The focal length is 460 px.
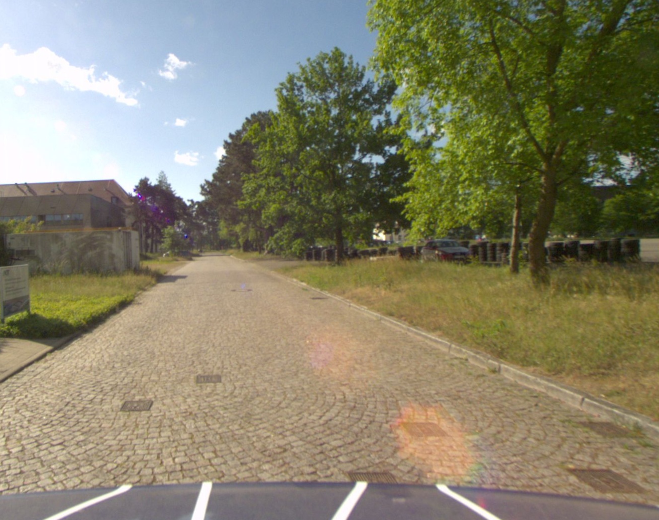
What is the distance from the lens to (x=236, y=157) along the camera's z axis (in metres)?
47.4

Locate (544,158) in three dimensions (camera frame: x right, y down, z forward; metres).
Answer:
(4.11, -2.09, 10.82)

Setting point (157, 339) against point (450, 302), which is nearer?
point (157, 339)

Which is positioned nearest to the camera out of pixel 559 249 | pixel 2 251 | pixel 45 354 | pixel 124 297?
pixel 45 354

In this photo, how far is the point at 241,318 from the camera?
1046 centimetres

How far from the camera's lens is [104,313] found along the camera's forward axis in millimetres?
10379

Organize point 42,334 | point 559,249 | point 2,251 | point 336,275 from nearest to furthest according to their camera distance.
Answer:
point 42,334 → point 336,275 → point 2,251 → point 559,249

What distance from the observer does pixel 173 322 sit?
1007 cm

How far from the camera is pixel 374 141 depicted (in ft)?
80.7

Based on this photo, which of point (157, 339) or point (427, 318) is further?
point (427, 318)

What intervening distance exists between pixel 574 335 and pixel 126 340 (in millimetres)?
7153

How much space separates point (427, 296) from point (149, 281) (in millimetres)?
12033

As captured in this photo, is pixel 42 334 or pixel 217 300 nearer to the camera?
pixel 42 334

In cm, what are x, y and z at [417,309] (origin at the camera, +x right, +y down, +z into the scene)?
(159, 99, 1006)

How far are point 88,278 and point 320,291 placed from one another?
11331 mm

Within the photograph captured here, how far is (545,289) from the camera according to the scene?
11236 mm

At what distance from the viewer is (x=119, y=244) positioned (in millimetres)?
21014

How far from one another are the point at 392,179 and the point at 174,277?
12440 millimetres

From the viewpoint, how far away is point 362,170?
79.2 feet

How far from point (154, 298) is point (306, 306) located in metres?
5.54

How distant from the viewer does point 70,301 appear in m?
12.4

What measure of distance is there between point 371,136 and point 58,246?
1612 cm

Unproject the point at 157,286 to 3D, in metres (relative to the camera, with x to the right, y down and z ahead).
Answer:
(-7.63, 1.17, 18.96)
